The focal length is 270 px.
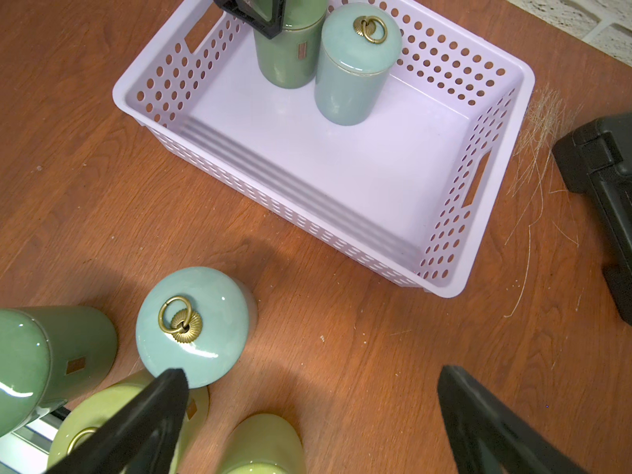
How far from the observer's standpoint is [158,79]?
0.820 feet

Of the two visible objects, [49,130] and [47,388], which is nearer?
[47,388]

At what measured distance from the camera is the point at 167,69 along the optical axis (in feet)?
0.833

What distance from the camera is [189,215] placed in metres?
0.291

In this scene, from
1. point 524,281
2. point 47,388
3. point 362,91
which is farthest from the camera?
point 524,281

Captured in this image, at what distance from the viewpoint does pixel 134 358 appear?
25.9 centimetres

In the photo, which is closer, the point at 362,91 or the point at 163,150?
the point at 362,91

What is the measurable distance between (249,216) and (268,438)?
19.5 cm

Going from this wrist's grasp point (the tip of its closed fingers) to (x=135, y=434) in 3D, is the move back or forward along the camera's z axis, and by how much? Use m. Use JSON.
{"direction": "back", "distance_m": 0.023}

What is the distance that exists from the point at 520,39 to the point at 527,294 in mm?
354

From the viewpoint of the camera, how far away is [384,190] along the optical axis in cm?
32.0

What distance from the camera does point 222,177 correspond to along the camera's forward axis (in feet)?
0.910

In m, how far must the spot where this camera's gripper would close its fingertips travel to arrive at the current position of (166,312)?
0.138

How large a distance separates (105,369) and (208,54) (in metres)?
0.317

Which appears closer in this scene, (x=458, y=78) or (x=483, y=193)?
(x=483, y=193)

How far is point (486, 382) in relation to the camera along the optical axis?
29.1 cm

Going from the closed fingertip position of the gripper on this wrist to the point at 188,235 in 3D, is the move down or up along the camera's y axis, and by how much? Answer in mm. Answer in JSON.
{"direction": "up", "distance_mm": 51}

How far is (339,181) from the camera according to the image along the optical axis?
1.036ft

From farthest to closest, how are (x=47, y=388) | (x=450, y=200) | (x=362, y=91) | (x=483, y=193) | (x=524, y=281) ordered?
(x=524, y=281) > (x=450, y=200) > (x=362, y=91) > (x=483, y=193) > (x=47, y=388)

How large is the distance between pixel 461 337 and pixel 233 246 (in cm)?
27.0

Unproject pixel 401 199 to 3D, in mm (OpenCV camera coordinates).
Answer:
(103, -42, 319)

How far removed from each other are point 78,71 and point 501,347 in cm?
57.1

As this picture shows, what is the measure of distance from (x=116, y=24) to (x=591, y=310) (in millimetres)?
666

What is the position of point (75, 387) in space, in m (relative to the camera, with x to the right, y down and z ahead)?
(-0.191, 0.111, 0.211)

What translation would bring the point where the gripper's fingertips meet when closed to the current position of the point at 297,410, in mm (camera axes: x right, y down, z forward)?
(-19, 112, 171)

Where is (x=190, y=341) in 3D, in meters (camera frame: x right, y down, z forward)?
(-0.087, 0.067, 0.184)

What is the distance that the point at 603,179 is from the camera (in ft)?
1.002
